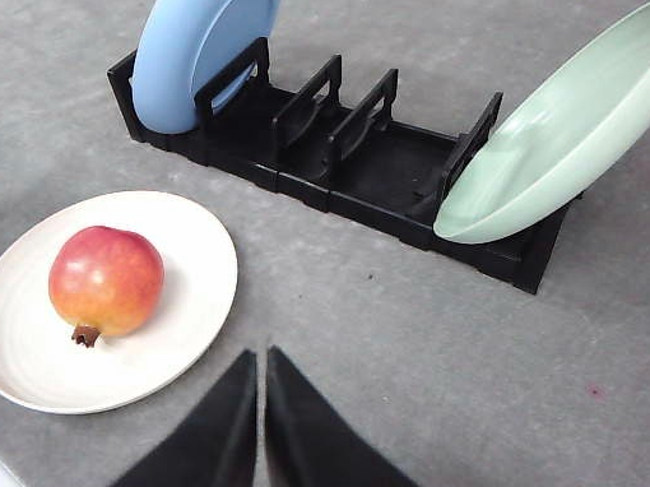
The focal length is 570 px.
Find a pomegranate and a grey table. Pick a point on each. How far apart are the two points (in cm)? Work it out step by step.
Pomegranate: pixel (106, 282), depth ≈ 37.7 cm
Grey table: pixel (414, 348), depth ≈ 39.0 cm
Gap in the image plane ≈ 21.0 cm
Depth gap = 39.0 − 37.7 = 1.3 cm
Distance = √(gap in the image plane² + depth gap²) = √(21.0² + 1.3²) = 21.0 cm
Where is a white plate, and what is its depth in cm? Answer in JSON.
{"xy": [186, 251], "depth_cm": 46.9}
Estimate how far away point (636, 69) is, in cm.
36.9
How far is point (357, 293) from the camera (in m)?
0.427
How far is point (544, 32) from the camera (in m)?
0.617
